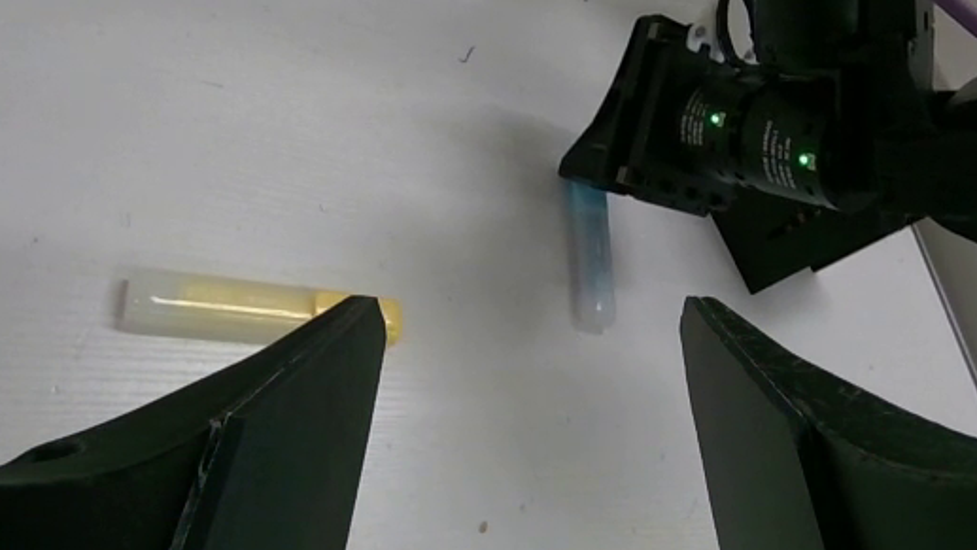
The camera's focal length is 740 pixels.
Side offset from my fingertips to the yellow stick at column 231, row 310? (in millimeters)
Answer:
Left by 132 mm
